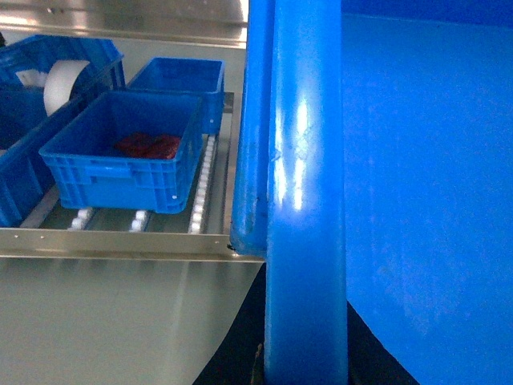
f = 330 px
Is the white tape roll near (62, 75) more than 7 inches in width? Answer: no
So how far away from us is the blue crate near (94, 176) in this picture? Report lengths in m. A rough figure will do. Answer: 0.78 meters
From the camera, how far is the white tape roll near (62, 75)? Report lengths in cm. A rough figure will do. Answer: 103 centimeters
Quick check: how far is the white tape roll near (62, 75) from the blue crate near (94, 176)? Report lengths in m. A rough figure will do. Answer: 0.48 meters
